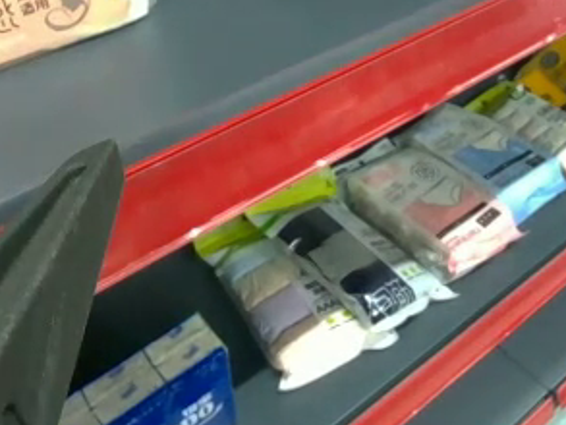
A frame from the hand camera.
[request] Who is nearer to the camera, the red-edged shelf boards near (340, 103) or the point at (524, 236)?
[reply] It looks like the red-edged shelf boards near (340, 103) is nearer.
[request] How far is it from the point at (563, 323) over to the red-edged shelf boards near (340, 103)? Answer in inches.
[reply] 38.7 in
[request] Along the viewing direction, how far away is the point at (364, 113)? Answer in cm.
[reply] 30.5 cm or so.
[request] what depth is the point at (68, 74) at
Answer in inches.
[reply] The point at (68, 74) sits about 11.5 in away.
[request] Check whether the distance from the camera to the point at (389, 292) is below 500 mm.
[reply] No.
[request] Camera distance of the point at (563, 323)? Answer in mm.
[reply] About 1118 mm from the camera.
